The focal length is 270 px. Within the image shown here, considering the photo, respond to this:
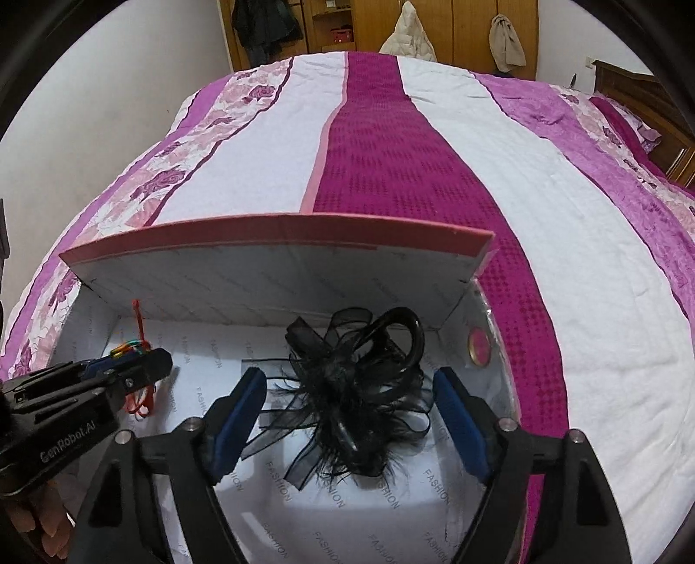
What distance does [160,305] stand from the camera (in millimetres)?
154

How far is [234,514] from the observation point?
0.094 meters

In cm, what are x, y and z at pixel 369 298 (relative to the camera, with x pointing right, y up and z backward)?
(1.0, 0.1, -12.3)

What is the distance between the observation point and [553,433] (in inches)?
4.01

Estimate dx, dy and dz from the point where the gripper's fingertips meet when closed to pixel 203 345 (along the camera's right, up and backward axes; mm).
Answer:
(-95, 8, -24)

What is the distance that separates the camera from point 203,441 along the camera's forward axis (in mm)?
64

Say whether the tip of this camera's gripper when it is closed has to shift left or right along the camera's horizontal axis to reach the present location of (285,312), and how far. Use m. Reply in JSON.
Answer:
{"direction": "left", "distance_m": 0.036}

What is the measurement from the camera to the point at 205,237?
9.9cm

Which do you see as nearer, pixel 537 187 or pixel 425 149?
pixel 537 187

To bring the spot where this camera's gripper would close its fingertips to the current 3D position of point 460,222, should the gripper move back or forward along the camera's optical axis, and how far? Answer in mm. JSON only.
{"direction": "forward", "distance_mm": 76}

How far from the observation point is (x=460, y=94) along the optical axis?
55.7 centimetres

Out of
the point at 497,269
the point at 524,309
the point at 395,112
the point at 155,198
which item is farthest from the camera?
the point at 395,112

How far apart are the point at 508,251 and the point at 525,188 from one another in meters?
0.138

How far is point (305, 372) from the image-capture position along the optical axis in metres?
0.108

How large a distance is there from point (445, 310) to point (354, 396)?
0.062 metres

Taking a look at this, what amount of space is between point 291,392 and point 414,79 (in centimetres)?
92.1

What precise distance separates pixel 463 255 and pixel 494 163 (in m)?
0.295

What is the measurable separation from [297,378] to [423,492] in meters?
0.090

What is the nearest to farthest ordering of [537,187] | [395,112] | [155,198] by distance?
1. [537,187]
2. [155,198]
3. [395,112]

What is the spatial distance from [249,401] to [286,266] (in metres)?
0.058

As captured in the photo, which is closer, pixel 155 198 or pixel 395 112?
pixel 155 198

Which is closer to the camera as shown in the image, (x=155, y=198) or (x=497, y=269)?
(x=497, y=269)

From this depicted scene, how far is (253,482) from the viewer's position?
106 mm

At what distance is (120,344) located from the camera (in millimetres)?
157

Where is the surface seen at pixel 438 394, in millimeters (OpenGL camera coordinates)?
(37, -38, -100)

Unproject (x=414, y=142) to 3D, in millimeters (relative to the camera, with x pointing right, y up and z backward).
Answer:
(93, 222, -317)

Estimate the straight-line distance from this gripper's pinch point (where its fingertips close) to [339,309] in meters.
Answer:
0.033
